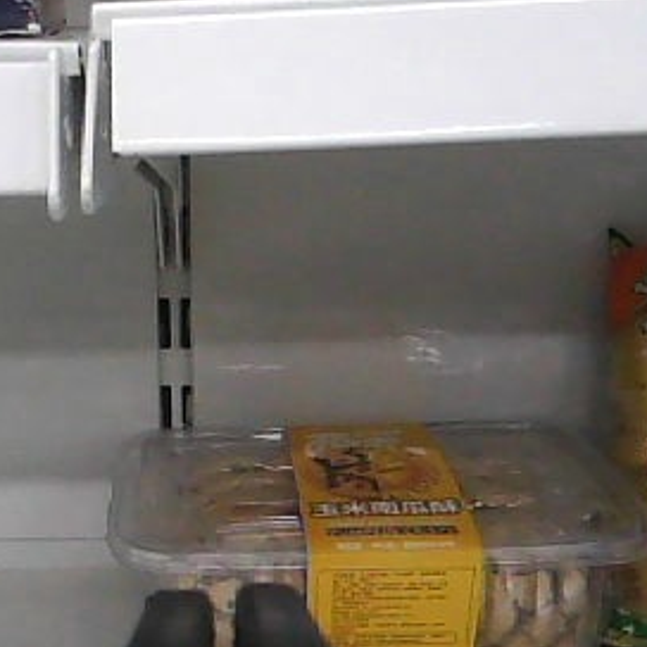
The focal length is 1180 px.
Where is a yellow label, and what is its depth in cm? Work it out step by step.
Position in the image: (384, 557)
Opposite edges: (307, 574), (484, 554)
Apparent size = √((484 − 307)² + (574 − 554)²) = 178 px
Real size ≈ 7.4 cm
Distance = focal length × real size / apparent size = 1180 × 7.4 / 178 = 49.1 cm
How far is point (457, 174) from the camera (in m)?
0.61
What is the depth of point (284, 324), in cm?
63.9
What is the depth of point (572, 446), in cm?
61.5
